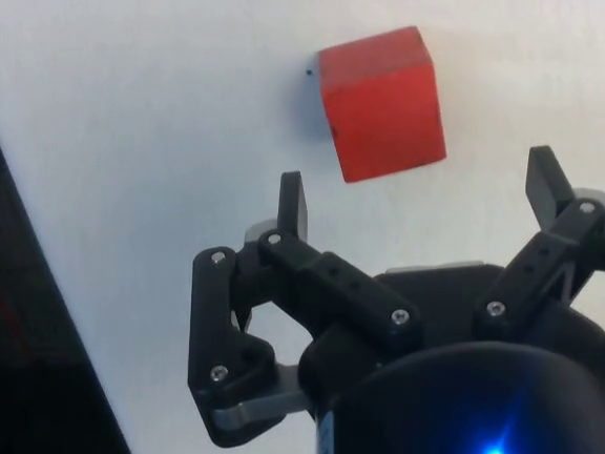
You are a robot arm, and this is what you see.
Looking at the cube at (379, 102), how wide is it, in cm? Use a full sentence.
Side to side, the width of the cube at (379, 102) is about 4.9 cm.
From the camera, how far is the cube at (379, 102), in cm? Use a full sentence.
The cube at (379, 102) appears at a camera distance of 27.9 cm.
